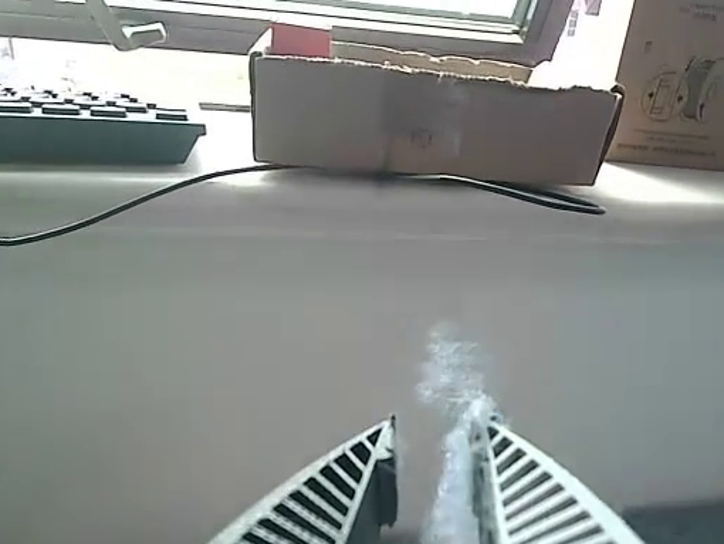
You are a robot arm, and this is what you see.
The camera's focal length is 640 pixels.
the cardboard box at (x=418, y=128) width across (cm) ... 5
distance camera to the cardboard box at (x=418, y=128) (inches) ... 12
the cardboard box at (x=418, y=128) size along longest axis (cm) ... 18
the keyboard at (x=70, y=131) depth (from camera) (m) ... 0.29
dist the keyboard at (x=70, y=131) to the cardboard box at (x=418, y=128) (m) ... 0.16
